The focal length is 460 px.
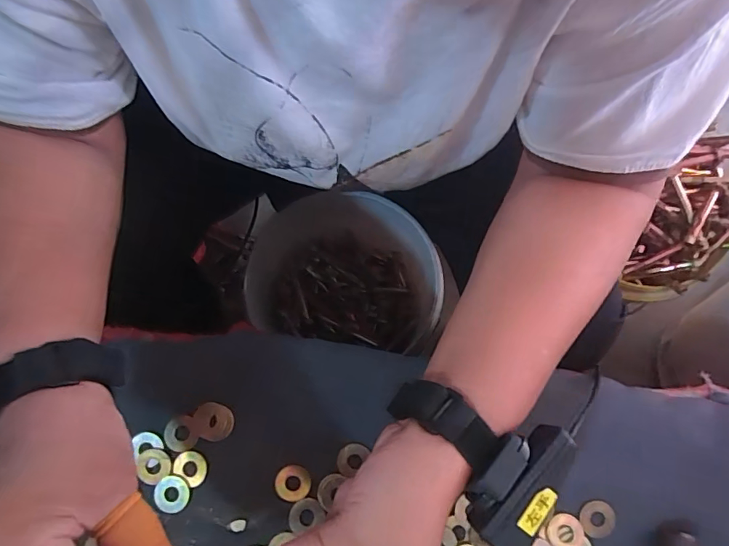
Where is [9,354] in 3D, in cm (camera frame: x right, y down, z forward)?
(-17.5, 4.0, 22.4)

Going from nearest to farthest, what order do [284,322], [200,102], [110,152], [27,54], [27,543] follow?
[27,543] → [27,54] → [200,102] → [110,152] → [284,322]

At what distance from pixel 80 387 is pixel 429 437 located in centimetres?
17.9

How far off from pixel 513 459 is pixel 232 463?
7.64 inches

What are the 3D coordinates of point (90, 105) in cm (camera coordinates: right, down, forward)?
(-17.7, -10.8, 29.4)

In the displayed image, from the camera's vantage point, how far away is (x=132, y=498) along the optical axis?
0.21 meters

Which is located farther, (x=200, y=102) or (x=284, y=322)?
(x=284, y=322)

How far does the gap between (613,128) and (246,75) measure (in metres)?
0.22

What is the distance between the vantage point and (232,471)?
1.054 ft

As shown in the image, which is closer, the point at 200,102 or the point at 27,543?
the point at 27,543

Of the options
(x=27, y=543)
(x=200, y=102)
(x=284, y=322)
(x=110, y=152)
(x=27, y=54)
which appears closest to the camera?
(x=27, y=543)

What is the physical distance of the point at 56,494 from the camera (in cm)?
18.7

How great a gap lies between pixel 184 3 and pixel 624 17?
0.716ft

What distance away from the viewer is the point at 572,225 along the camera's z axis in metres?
0.29

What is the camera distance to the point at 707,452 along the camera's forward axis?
12.81 inches

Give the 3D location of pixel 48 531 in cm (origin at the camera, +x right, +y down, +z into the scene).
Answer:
(-12.3, 10.1, 17.7)

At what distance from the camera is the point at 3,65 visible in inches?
9.96

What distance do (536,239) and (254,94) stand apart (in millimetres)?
201

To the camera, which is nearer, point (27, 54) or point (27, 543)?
point (27, 543)

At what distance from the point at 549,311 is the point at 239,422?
22.5 centimetres

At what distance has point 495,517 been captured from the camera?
0.756 ft

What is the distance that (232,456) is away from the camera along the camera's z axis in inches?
12.68

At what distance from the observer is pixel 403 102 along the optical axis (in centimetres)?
29.4
